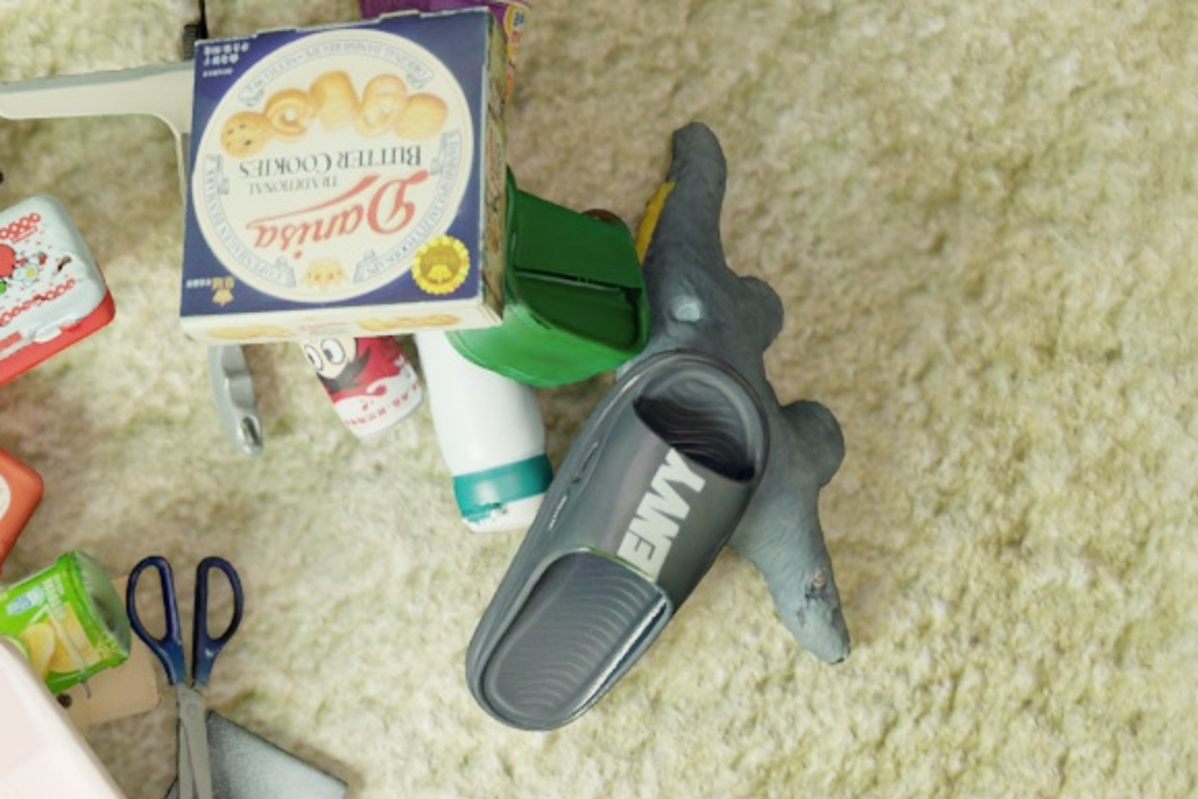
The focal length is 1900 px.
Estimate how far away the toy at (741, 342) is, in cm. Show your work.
Opposite edges: (655, 191), (850, 649)
Actual span ≈ 31.1 cm
Span in the image = √((850 - 655)² + (649 - 191)²) = 498 px
Distance from the camera = focal length · actual span / span in the image = 1900 · 31.1 / 498 = 118.7 cm
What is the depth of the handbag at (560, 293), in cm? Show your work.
Opposite edges: (595, 211), (531, 386)
Actual span ≈ 11.1 cm
Span in the image = √((595 - 531)² + (386 - 211)²) = 186 px
Distance from the camera = focal length · actual span / span in the image = 1900 · 11.1 / 186 = 113.4 cm
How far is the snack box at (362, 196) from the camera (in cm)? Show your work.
Opposite edges: (351, 22), (351, 336)
Actual span ≈ 18.0 cm
Span in the image = 336 - 22 = 314 px
Distance from the camera = focal length · actual span / span in the image = 1900 · 18.0 / 314 = 108.9 cm
